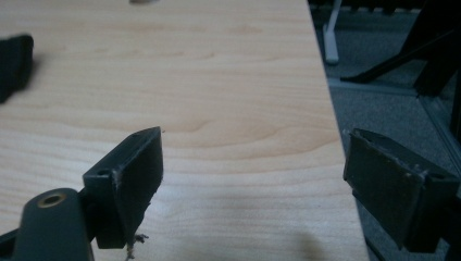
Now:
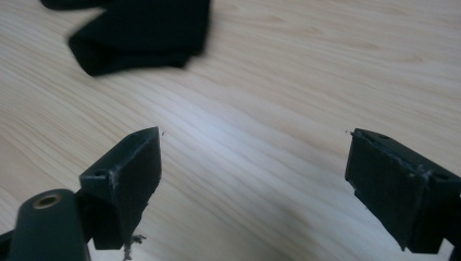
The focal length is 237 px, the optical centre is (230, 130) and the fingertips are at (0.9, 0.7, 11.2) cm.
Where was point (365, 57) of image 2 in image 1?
[175, 61]
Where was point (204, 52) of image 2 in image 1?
[29, 86]
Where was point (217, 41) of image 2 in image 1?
[44, 75]
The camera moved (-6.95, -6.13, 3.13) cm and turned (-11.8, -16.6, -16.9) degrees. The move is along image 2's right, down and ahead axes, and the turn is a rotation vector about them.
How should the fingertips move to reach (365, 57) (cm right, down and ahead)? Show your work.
Same point in image 1: (175, 61)
Lens distortion: small
With the camera's turn undone = (175, 61) rotated by (11.8, 16.6, 16.9) degrees = (274, 1)
Disparity in x = 274 - 365 = -91 px
Pixels from centre = 274 - 230 = 44 px
Depth = (focal length * move right - pixels from centre * move ahead) / disparity = (237 * (-6.95) - 44 * 3.13) / (-91) = (-1647.15 - 137.72) / (-91) = -1784.87 / (-91) = 19.6 cm
Right of the camera ~ 11.3 cm
Down from the camera ~ -6.1 cm
From the fingertips = (right, down, depth) - fingertips = (11.3, -6.1, 19.6) - (0.9, 0.7, 11.2) = (10.4, -6.8, 8.4) cm
If I closed now, would that point be between the fingertips? no
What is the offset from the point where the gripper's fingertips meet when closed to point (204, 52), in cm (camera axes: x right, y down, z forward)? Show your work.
Same point in image 1: (29, 86)
Lens distortion: small
With the camera's turn undone = (29, 86) rotated by (11.8, 16.6, 16.9) degrees = (140, 2)
Disparity in x = 140 - 204 = -64 px
Pixels from centre = 140 - 230 = -90 px
Depth = (focal length * move right - pixels from centre * move ahead) / disparity = (237 * (-6.95) - (-90) * 3.13) / (-64) = (-1647.15 - (-281.7)) / (-64) = -1365.45 / (-64) = 21.3 cm
Right of the camera = (x - centre x) * depth / focal length = (204 - 230) * 21.3 / 237 = -2.3 cm
Down from the camera = (y - centre y) * depth / focal length = (52 - 130) * 21.3 / 237 = -7.0 cm
From the fingertips = (right, down, depth) - fingertips = (-2.3, -7.0, 21.3) - (0.9, 0.7, 11.2) = (-3.2, -7.7, 10.1) cm
If I closed now, would that point be between the fingertips? no
